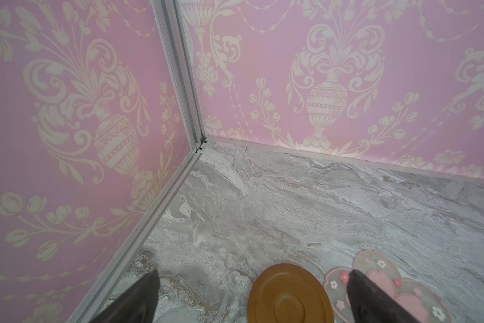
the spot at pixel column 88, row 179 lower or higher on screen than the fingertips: higher
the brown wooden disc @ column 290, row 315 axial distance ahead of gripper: 3.2 in
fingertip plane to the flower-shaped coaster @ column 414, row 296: 4.0 in
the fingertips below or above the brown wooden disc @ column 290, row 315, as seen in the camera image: above
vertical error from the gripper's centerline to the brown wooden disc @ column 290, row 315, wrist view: down by 7.0 in
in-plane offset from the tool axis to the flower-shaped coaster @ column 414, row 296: right by 8.7 in / down by 6.9 in
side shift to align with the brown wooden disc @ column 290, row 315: right by 1.9 in
